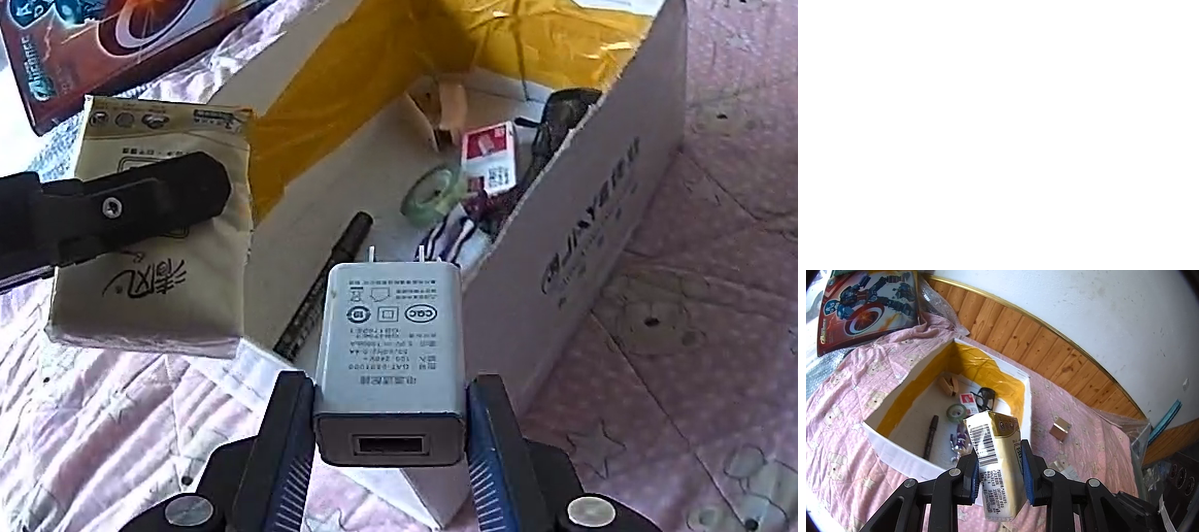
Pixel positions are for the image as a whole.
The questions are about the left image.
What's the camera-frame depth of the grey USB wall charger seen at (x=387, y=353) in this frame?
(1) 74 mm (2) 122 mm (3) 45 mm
2
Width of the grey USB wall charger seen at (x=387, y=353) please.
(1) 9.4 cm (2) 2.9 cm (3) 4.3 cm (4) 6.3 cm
2
